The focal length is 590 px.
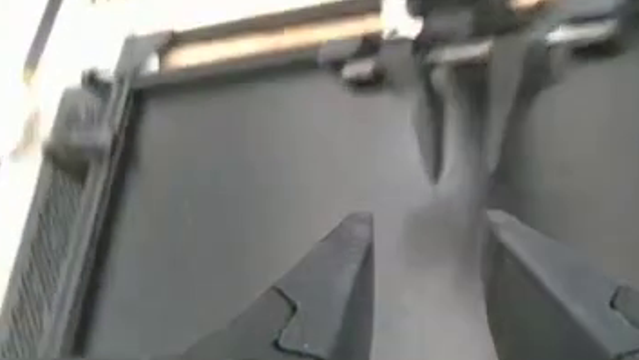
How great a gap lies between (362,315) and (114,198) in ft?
1.747

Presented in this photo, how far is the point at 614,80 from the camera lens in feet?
1.528

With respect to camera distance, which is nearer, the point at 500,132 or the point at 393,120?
the point at 500,132

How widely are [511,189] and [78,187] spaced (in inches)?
16.35

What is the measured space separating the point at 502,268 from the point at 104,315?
1.612 ft

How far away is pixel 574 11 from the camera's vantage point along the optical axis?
306 mm

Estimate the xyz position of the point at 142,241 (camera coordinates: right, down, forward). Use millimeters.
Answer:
(-157, 54, 546)

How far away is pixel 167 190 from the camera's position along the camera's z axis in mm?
562

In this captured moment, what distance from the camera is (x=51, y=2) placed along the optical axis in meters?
2.257

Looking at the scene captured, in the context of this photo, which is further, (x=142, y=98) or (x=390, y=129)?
(x=142, y=98)

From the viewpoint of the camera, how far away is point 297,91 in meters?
0.565

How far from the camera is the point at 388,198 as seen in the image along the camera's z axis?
486 millimetres

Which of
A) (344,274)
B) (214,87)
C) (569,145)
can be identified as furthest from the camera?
(214,87)

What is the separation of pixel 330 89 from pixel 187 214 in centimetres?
17.3

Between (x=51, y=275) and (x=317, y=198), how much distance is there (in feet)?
0.833

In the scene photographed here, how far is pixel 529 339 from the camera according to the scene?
0.081 m

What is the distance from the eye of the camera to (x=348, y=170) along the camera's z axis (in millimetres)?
509

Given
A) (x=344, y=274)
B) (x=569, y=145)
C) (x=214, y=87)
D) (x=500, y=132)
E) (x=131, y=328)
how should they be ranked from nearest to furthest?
1. (x=344, y=274)
2. (x=500, y=132)
3. (x=569, y=145)
4. (x=131, y=328)
5. (x=214, y=87)

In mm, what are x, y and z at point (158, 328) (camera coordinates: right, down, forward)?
(-130, 120, 501)

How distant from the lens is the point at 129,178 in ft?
1.912

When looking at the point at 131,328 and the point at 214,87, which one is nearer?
the point at 131,328

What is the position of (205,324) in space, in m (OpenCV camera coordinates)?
(-0.090, 0.115, 0.489)

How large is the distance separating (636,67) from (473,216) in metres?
0.190
